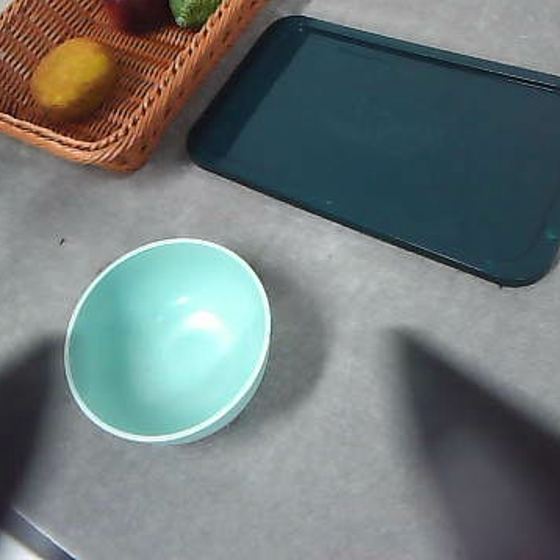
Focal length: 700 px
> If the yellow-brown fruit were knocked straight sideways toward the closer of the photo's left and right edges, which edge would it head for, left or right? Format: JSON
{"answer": "left"}
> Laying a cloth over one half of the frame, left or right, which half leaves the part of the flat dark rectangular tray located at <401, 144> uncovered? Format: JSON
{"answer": "left"}
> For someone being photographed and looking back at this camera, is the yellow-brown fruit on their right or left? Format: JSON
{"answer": "right"}
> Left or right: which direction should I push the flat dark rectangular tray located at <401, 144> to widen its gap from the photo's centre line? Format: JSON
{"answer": "right"}
